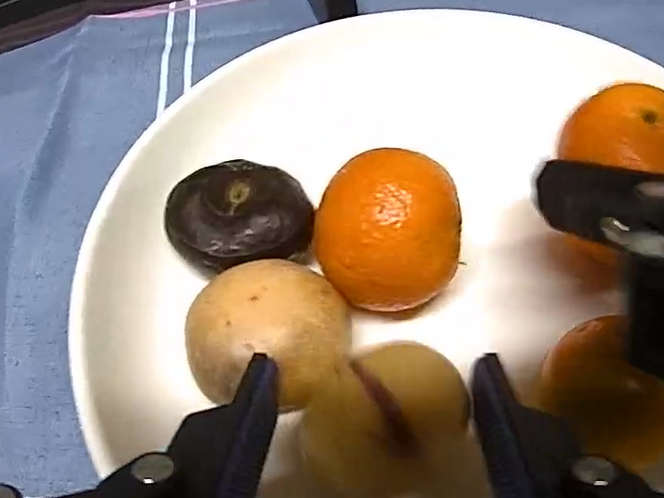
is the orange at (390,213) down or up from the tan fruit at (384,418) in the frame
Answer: up
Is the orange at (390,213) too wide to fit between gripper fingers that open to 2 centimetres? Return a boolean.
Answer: True
